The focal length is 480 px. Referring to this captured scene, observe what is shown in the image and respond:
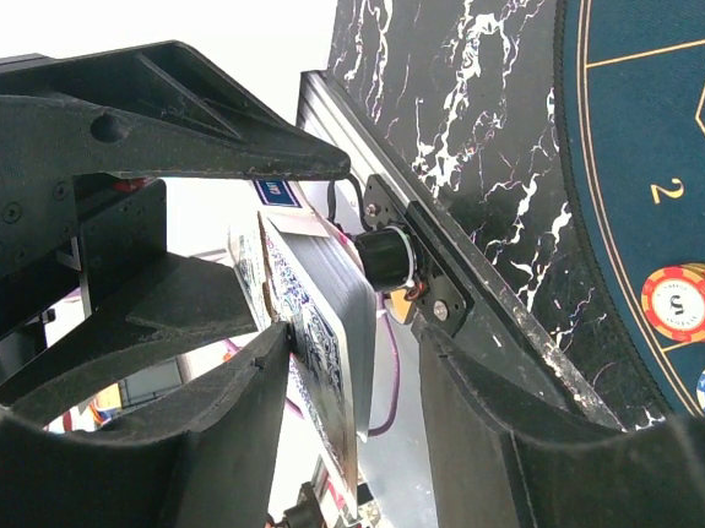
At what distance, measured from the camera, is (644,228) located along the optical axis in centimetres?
26.4

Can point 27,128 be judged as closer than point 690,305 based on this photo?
Yes

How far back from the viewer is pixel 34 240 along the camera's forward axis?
0.153 m

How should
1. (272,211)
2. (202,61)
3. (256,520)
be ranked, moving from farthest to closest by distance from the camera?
(202,61)
(272,211)
(256,520)

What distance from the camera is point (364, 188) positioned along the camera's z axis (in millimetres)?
571

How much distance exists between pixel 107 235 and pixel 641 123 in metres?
0.267

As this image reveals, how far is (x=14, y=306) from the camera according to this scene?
171 mm

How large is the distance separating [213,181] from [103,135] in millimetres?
596

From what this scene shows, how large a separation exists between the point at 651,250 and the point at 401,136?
0.273m

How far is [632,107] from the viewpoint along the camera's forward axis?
0.843 ft

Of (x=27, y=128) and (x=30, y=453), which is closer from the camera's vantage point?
(x=30, y=453)

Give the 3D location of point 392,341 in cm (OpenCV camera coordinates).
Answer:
(4.9, 9.4, 58.4)

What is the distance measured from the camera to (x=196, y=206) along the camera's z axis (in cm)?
72.1

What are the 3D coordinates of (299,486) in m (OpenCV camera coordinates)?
(-0.118, 0.500, 1.068)

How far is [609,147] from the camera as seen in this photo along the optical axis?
27.3cm

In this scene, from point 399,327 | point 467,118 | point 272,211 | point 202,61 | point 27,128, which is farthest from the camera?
point 399,327

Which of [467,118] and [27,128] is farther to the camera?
[467,118]

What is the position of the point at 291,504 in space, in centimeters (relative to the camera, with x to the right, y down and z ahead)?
(-14.3, 56.0, 111.0)

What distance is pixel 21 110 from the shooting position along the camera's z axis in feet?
0.378

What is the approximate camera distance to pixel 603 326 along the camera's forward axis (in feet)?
1.006

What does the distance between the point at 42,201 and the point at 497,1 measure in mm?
314

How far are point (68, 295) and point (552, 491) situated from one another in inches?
7.57
